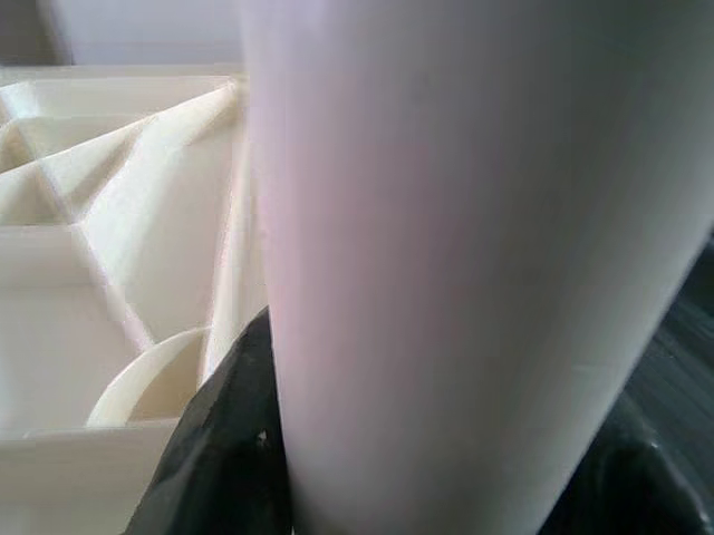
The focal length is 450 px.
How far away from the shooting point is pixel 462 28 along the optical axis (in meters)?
0.038

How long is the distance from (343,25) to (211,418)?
0.159ft

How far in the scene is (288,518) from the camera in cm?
6.2

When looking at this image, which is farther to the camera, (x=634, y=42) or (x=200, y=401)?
(x=200, y=401)

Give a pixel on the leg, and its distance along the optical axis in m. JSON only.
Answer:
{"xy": [445, 279], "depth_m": 0.048}

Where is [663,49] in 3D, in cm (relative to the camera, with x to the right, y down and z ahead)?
(2.6, -1.8, 3.9)

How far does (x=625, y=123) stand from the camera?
41mm

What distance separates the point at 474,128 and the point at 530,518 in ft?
0.162

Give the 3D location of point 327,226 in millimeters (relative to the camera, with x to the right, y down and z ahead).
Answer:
(-3, -4, 51)

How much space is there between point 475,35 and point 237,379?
0.051 metres

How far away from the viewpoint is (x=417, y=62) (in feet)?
0.131

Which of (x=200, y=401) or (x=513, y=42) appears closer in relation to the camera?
(x=513, y=42)

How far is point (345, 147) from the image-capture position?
0.046 metres

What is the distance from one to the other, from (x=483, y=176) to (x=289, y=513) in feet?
0.169

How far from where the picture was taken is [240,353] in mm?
68

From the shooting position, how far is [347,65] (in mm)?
43

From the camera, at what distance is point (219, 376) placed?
0.066 m
